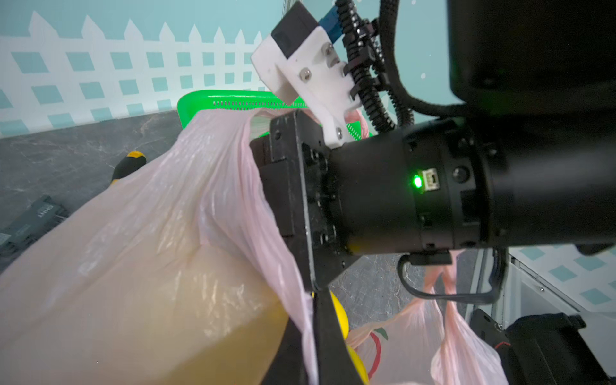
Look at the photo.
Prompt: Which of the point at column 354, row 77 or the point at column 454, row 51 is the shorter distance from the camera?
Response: point at column 454, row 51

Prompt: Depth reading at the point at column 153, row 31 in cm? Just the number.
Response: 45

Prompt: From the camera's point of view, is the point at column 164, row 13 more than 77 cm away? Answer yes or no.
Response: No.

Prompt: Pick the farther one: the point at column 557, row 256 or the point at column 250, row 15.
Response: point at column 250, row 15

